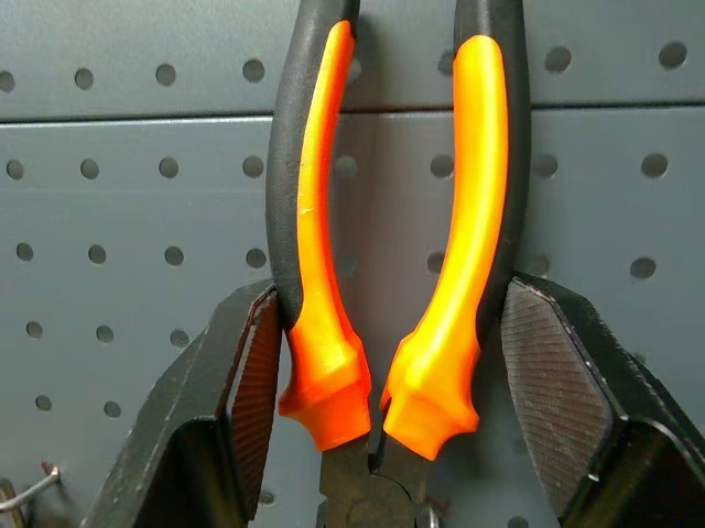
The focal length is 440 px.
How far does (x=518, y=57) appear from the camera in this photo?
8.2cm

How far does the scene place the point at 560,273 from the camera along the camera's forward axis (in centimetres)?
10.6

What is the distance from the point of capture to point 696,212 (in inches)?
3.96

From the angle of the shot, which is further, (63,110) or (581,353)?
(63,110)

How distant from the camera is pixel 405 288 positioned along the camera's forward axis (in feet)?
0.365

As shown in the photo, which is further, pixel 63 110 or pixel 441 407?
pixel 63 110

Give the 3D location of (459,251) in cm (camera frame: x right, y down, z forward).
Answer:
(2.2, -0.2, 8.5)

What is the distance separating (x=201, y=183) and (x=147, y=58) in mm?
35

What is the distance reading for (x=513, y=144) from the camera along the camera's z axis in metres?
0.082

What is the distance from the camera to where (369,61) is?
0.104 meters

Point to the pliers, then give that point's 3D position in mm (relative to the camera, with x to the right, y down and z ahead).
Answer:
(329,275), at (-3, 2, 86)

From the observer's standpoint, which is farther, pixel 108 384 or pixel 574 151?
pixel 108 384

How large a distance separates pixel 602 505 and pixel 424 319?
1.61 inches

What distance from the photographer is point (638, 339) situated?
4.23 inches

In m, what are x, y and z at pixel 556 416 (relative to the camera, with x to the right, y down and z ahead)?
(0.035, 0.025, 0.071)

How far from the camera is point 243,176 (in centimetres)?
11.3

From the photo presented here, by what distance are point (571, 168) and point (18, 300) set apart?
0.522 feet
